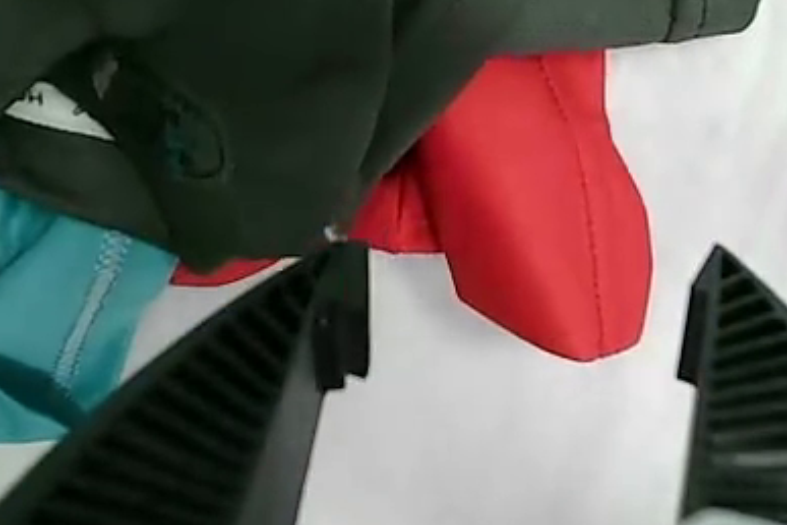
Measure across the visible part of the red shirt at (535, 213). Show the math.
True size ≈ 5.6 cm
Edges: (478, 312), (605, 94)
Size in the image = √((605 - 478)² + (312 - 94)²) = 252 px
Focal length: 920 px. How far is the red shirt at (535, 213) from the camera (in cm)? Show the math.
Distance from the camera = focal length · true size / size in the image = 920 · 5.6 / 252 = 20.4 cm
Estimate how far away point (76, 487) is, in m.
0.085
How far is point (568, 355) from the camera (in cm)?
19.0
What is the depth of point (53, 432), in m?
0.229
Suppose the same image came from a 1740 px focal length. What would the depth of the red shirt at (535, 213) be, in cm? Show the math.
Distance from the camera = focal length · true size / size in the image = 1740 · 5.6 / 252 = 38.7 cm
